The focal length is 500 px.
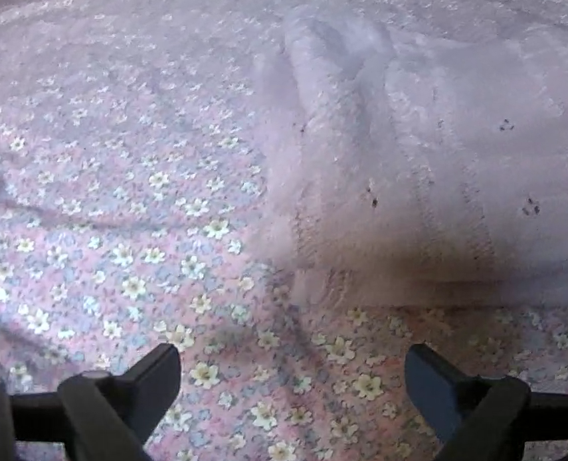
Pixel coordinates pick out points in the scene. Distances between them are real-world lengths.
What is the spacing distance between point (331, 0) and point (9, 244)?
1.258 ft

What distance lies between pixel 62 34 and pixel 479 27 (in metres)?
0.39

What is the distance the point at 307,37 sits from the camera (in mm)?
230

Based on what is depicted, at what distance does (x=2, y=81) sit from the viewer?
13.61 inches

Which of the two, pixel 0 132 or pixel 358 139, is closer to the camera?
pixel 358 139

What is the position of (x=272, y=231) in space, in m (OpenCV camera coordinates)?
(-0.004, 0.000, 0.163)

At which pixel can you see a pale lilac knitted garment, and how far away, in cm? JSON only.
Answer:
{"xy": [472, 169], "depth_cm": 18.6}

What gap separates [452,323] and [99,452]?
16.2cm

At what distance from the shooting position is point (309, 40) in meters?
0.23

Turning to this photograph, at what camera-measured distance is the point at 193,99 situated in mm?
308

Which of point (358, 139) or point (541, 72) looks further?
point (541, 72)

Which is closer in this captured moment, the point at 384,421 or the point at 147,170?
the point at 384,421

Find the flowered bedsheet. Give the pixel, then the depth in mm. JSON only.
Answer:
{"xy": [54, 236], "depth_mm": 214}

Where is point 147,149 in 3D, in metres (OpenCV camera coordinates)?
(-0.077, -0.046, 0.269)

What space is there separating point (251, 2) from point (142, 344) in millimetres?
375

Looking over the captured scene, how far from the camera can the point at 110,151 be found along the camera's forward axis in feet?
0.87

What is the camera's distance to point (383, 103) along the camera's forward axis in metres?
0.20

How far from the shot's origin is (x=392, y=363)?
18.5 cm

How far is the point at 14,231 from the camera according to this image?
21.3cm
